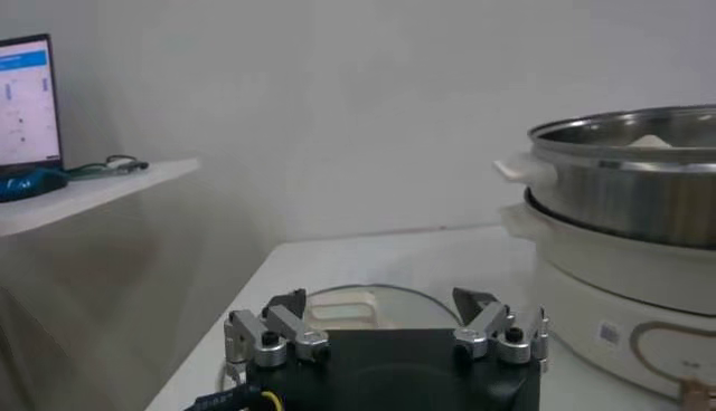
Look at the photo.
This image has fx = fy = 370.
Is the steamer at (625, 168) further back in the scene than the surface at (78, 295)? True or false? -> False
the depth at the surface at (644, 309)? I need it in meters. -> Approx. 0.294 m
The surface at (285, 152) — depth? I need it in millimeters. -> Approx. 736 mm
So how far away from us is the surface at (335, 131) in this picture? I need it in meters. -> Approx. 0.715 m
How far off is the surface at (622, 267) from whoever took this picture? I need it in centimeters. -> Approx. 29.8 cm
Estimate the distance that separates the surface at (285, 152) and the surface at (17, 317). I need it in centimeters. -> Approx. 83.5 cm
